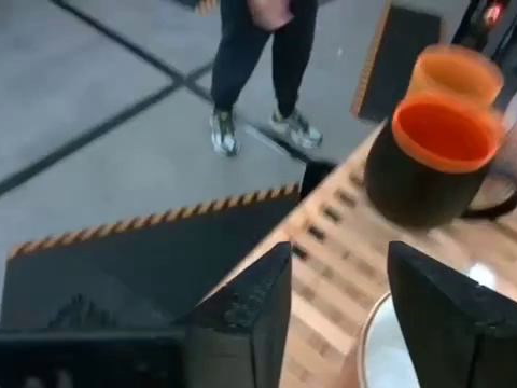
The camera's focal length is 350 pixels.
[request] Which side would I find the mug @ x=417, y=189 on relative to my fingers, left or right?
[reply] Right.
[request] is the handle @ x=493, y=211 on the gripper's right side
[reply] Yes.
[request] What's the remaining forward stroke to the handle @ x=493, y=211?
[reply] 21.5 centimetres.
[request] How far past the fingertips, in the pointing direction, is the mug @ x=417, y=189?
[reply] 17.8 centimetres.
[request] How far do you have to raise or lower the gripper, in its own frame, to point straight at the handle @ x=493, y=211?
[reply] Down by 7.2 centimetres.
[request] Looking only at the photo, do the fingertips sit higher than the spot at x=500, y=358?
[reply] Yes.
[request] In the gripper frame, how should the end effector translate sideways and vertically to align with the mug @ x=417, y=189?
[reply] Right by 7.9 centimetres, down by 3.7 centimetres.
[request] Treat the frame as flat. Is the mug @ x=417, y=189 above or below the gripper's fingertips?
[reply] Above.
